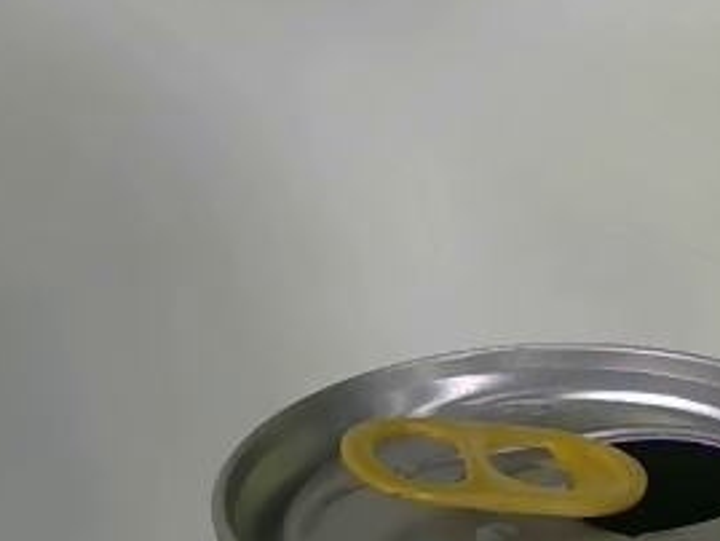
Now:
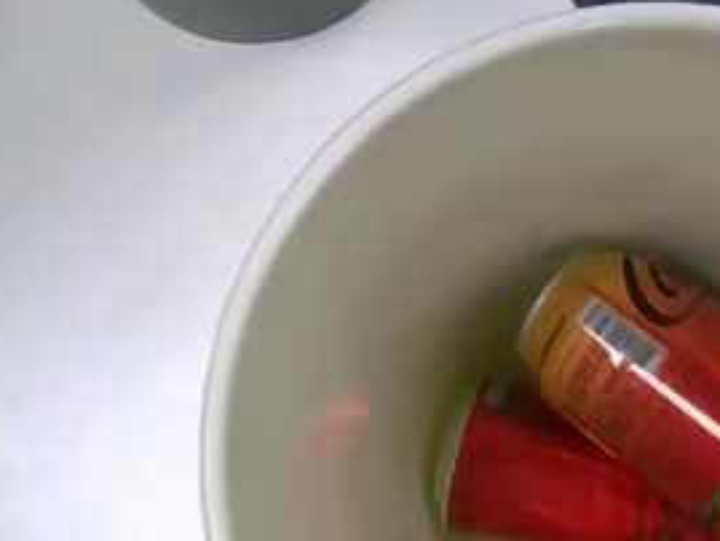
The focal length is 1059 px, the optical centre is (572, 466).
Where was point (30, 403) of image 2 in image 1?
[412, 52]
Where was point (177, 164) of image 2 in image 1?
out of view
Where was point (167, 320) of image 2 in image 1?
out of view
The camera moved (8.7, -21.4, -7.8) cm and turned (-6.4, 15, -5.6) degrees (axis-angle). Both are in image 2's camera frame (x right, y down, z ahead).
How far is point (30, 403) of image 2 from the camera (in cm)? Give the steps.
In image 1: (412, 52)
Lens distortion: small
Corrected for the turn = (412, 52) rotated by (6.4, -15, 5.6) degrees = (147, -160)
Parallax in y = -160 - 403 = -563 px
Pixels from centre = -160 - 466 = -626 px
Depth = (focal length × move down - pixels from centre × move ahead) / parallax = (1059 × (-21.4) - (-626) × (-7.8)) / (-563) = (-22662.6 - 4882.8) / (-563) = -27545.4 / (-563) = 48.9 cm
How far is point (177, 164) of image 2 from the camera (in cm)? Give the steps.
In image 1: out of view, so can't triangulate
Depth by eye ≈ 49.1 cm
